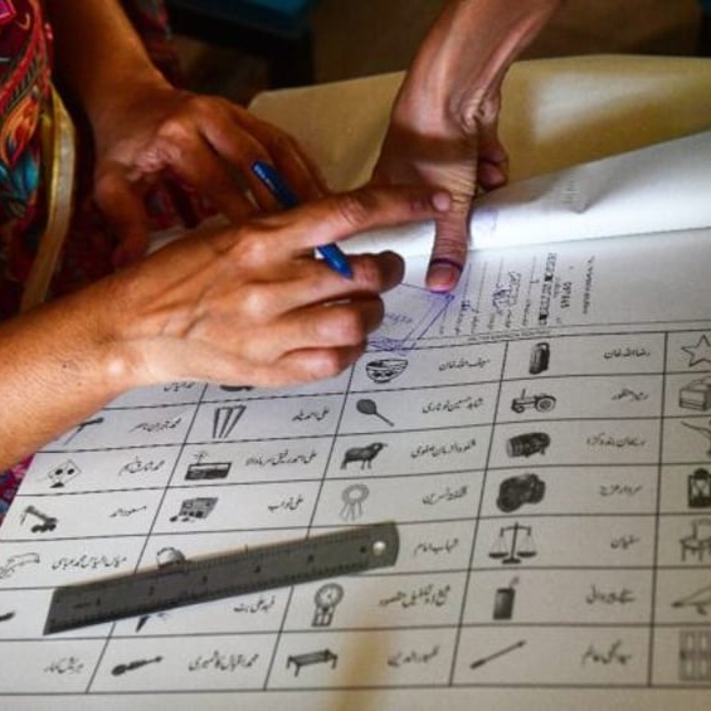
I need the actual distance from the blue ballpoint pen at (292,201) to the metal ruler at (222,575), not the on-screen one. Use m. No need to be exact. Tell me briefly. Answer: Best guess: 0.21 m.
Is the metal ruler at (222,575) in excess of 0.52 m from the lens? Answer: yes
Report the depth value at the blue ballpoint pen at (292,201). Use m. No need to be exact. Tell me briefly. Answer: That's 0.93 m.
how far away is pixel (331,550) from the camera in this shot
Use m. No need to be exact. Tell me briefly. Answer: It's 0.81 m away.
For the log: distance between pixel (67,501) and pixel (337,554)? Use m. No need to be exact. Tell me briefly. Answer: I'd say 0.15 m.
